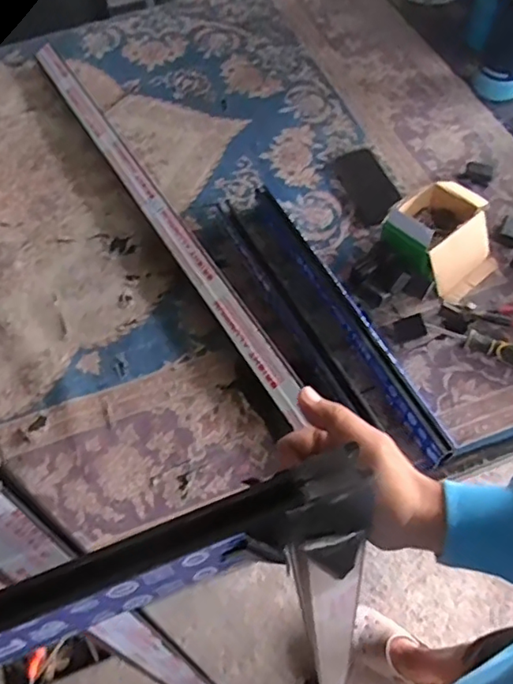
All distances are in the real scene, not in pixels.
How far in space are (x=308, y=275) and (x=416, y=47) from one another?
0.655 metres

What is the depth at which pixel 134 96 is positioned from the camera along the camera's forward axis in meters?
1.109

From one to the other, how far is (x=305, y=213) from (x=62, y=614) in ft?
2.470

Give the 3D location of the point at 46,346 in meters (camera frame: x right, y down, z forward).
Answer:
(-0.320, 0.007, 0.826)

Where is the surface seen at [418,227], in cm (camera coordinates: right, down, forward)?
(22.9, -16.2, 76.7)

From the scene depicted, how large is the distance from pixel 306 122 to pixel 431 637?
116.7cm

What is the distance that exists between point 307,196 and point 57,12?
2.814ft

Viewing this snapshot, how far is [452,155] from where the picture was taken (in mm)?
970

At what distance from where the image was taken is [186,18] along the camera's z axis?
1228mm

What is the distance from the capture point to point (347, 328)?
2.477ft

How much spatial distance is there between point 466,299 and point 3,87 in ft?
3.308

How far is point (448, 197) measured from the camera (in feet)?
2.759

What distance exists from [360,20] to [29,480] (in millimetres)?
1138

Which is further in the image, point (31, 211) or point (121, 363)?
point (31, 211)

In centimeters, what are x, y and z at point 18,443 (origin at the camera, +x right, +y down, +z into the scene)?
(-32.9, 14.0, 75.0)

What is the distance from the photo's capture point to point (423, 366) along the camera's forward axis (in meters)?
0.774

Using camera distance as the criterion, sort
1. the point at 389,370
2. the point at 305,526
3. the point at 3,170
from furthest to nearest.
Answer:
the point at 3,170 > the point at 389,370 > the point at 305,526

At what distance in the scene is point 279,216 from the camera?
0.863 metres

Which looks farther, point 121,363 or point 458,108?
point 458,108

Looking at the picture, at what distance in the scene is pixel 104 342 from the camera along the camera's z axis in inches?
32.38

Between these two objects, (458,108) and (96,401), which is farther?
(458,108)

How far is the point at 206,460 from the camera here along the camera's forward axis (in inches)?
28.52

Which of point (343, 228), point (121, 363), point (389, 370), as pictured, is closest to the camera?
point (389, 370)
